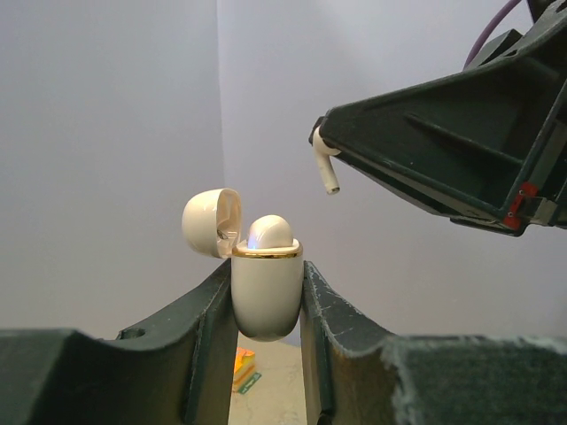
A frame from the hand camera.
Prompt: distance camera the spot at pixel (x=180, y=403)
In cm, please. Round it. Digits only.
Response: 6

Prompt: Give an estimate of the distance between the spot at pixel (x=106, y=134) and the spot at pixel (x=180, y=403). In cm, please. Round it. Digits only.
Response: 68

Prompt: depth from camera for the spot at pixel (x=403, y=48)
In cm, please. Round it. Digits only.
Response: 63

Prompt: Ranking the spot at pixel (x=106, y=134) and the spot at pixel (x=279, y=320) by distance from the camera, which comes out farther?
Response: spot at pixel (x=106, y=134)

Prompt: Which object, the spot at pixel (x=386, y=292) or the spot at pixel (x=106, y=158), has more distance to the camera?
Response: spot at pixel (x=386, y=292)

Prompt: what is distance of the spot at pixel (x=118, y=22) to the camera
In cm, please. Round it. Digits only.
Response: 63

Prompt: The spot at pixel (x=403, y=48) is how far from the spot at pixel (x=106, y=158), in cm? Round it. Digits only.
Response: 59

